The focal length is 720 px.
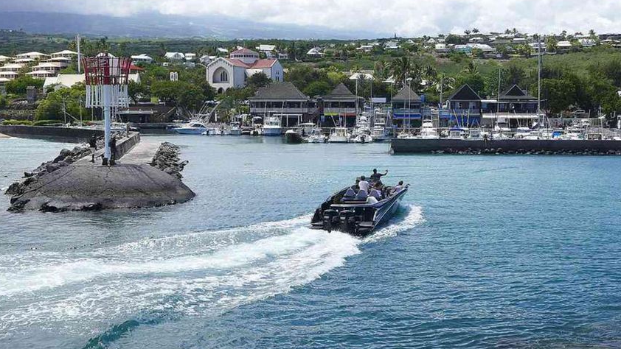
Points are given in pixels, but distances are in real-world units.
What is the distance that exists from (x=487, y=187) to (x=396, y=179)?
6891 millimetres

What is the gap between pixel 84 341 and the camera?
16531 mm

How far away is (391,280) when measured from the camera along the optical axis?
22.8 meters

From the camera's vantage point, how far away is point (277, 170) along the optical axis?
56575mm

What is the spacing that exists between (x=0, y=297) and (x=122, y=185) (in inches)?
682

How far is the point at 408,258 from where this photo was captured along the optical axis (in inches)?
1027

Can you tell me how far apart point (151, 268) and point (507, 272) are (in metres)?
11.6

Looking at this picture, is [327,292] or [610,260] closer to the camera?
[327,292]

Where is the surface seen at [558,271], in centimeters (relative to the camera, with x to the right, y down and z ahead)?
(829, 324, 2443)

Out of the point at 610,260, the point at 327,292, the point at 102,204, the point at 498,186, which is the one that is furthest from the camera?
the point at 498,186

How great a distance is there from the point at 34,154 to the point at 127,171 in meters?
37.5

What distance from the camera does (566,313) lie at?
65.3 feet

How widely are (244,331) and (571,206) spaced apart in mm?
26742

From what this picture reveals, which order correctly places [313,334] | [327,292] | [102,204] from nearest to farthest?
1. [313,334]
2. [327,292]
3. [102,204]

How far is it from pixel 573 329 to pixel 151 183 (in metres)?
24.2

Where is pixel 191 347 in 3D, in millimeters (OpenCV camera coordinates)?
(-2754, 3998, 16666)

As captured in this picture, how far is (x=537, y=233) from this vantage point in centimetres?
3121

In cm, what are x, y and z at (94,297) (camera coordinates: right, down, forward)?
(-581, 333, 1932)

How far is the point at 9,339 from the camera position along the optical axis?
53.9 ft

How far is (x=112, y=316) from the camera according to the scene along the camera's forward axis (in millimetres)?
17989

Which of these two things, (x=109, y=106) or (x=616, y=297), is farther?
(x=109, y=106)

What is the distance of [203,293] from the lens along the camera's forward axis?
66.4ft
